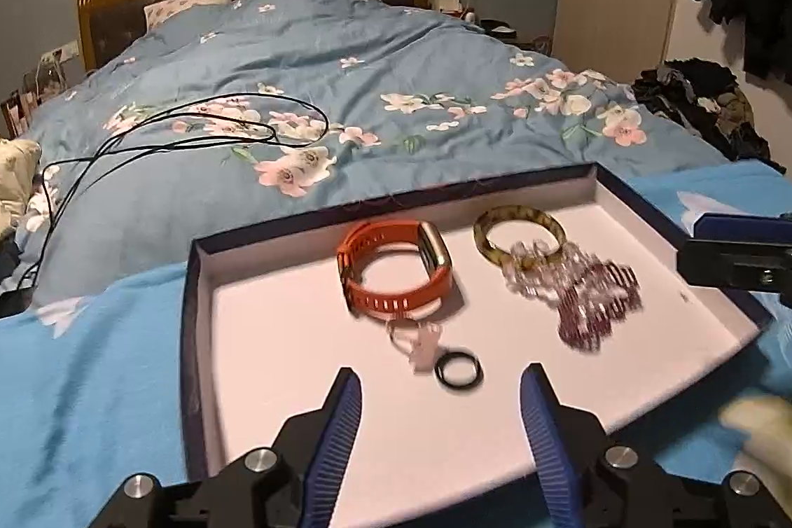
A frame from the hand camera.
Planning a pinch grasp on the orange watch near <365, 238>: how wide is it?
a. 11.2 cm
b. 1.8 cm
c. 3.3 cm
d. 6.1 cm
d
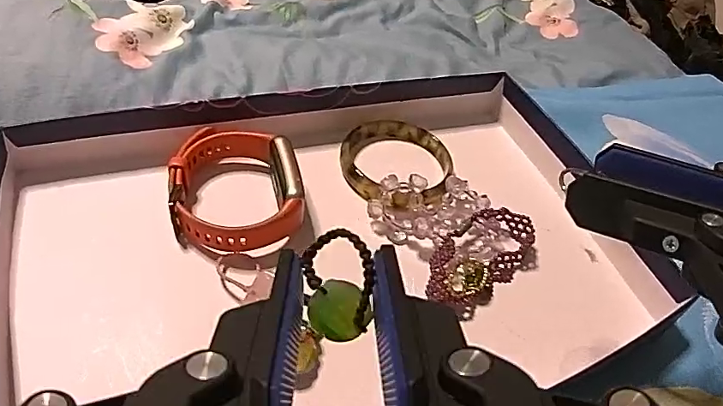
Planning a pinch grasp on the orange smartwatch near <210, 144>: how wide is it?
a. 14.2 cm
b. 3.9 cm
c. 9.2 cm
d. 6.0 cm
d
